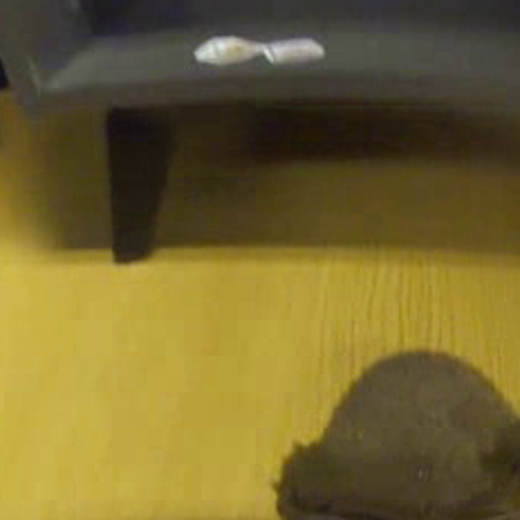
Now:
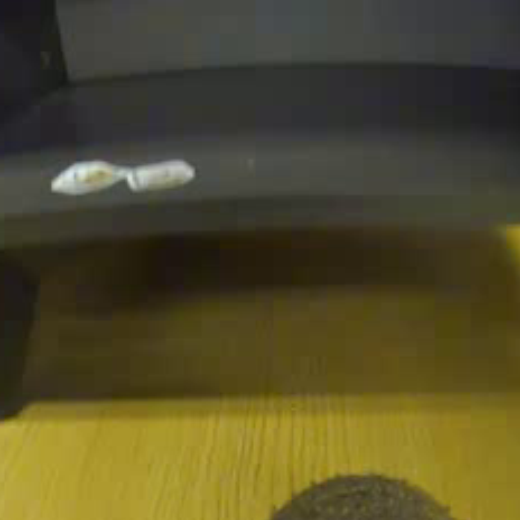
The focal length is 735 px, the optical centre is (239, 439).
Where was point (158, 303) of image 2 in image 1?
[275, 170]
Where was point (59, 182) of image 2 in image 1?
[201, 53]
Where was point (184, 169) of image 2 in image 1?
[315, 47]
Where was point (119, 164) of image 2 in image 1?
[254, 40]
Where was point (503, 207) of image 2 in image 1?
out of view
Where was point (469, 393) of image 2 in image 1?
out of view
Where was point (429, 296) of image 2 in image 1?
out of view
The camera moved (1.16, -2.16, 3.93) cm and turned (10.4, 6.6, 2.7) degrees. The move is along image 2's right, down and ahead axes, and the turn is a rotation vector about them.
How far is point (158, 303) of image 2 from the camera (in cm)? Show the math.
In image 1: (275, 170)
Lens distortion: too large to triangulate
Depth by eye ≈ 42.0 cm
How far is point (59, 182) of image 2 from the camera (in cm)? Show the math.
In image 1: (201, 53)
Lens distortion: too large to triangulate
Depth by eye ≈ 26.4 cm
